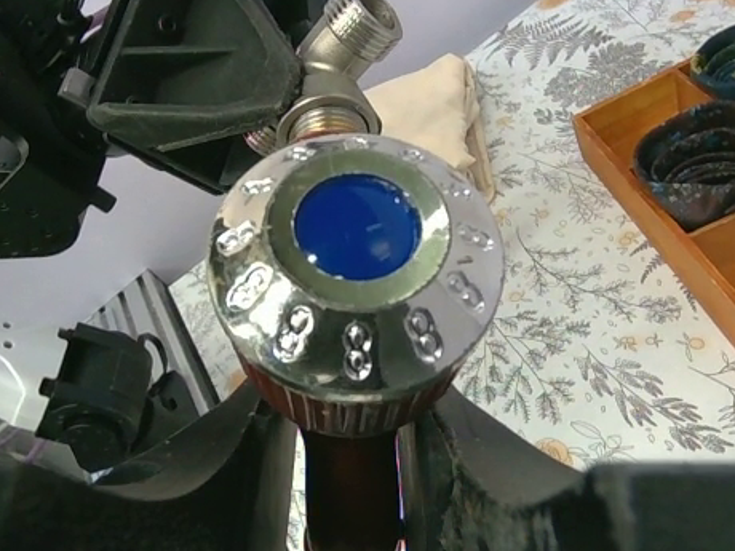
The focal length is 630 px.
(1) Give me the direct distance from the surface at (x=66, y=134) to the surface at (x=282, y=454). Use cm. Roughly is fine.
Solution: roughly 25 cm
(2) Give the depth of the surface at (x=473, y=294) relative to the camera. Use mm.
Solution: roughly 86 mm
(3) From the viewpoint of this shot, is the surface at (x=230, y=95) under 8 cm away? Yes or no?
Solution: no
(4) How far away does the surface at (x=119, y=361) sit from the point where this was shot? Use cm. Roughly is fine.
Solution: roughly 46 cm
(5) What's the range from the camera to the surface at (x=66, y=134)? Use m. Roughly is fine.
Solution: roughly 0.29 m
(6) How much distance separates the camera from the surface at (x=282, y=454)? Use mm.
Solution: roughly 104 mm
